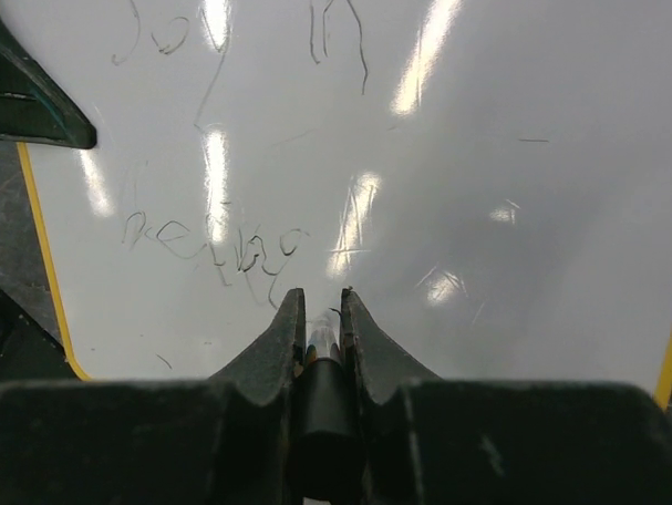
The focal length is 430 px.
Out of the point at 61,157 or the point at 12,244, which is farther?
the point at 12,244

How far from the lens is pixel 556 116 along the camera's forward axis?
181mm

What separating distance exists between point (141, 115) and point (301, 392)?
0.193m

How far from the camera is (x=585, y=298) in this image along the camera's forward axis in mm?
204

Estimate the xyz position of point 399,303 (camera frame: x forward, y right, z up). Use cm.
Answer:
(22.2, 3.2, -2.6)

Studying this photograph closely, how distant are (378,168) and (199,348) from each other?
157mm

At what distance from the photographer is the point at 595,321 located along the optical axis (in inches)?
8.15

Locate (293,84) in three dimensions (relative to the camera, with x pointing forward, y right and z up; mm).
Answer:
(196, -19, 76)

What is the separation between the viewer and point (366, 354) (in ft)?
0.302

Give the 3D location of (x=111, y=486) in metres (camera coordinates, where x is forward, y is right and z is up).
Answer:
(0.030, -0.016, -0.017)

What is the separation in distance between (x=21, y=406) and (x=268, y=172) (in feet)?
0.613

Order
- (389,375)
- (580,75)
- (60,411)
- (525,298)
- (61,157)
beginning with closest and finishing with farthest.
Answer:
(60,411) < (389,375) < (580,75) < (525,298) < (61,157)

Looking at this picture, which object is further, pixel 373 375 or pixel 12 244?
pixel 12 244

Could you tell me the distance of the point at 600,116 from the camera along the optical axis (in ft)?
0.575

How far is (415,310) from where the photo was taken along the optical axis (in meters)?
0.222

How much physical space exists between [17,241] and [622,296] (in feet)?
1.660

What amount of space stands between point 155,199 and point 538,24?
20.3cm

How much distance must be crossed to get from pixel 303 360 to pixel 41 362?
378 millimetres

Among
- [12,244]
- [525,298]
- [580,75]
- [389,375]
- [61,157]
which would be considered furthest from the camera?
[12,244]

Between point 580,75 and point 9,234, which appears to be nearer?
point 580,75

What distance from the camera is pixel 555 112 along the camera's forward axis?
0.181 meters

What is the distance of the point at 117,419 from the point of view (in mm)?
33

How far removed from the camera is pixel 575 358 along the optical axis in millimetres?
217
